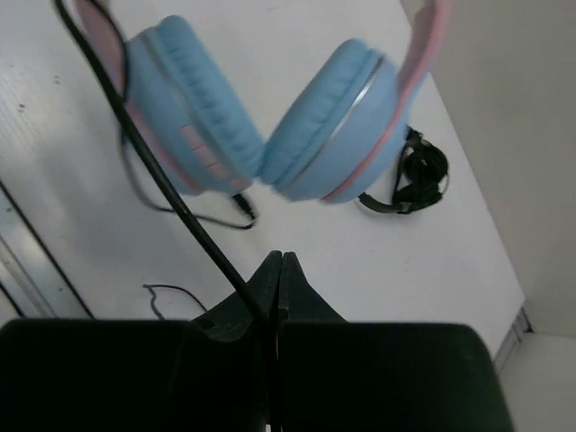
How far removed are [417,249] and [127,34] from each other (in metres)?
0.512

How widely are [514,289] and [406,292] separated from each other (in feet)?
1.189

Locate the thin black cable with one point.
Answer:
[153, 171]

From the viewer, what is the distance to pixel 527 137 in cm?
62.6

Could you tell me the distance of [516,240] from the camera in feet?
2.425

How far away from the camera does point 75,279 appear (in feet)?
1.051

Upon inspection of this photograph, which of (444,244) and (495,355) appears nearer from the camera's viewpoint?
(444,244)

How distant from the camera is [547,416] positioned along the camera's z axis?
2.079 ft

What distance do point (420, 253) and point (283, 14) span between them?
0.432 meters

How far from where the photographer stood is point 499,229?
2.471 ft

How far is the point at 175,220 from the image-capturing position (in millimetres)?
378

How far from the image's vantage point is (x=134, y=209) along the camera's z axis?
357 millimetres

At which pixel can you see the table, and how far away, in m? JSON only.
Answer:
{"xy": [236, 207], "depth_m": 0.420}

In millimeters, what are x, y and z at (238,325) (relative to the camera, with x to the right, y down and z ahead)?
(-12, 23, 73)

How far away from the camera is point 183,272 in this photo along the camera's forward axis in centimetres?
37.5

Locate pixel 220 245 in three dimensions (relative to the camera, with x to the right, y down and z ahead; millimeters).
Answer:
(-86, 36, 402)

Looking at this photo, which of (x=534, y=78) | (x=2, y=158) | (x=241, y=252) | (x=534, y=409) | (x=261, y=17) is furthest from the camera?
(x=534, y=409)

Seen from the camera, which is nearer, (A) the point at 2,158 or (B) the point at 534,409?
(A) the point at 2,158

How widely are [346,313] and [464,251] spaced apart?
0.320 m
